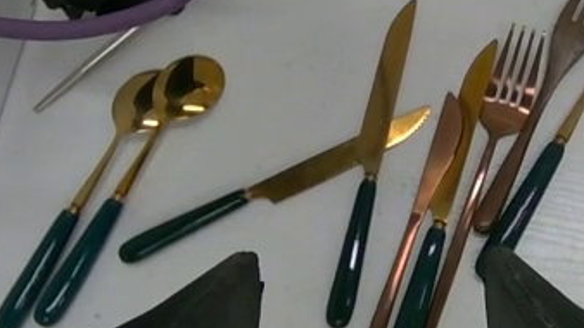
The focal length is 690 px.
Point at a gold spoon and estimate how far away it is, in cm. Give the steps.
Position in the image: (190, 85)
Endpoints: (50, 280), (209, 58)
Size in pixels = √((209 − 50)² + (280 − 58)²) = 273 px
True size ≈ 16.1 cm
Depth = focal length × true size / size in pixels = 690 × 16.1 / 273 = 40.7 cm
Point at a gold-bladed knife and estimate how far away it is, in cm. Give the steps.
Position in the image: (394, 57)
Endpoints: (334, 327), (399, 13)
Size in pixels = √((399 − 334)² + (327 − 13)²) = 321 px
True size ≈ 18.7 cm
Depth = focal length × true size / size in pixels = 690 × 18.7 / 321 = 40.2 cm
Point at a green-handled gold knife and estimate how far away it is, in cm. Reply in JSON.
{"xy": [336, 161], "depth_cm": 39.1}
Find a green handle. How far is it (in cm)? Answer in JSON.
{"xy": [413, 316], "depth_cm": 35.8}
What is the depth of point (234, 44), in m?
0.42
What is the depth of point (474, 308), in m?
0.36
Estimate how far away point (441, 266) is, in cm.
36.8
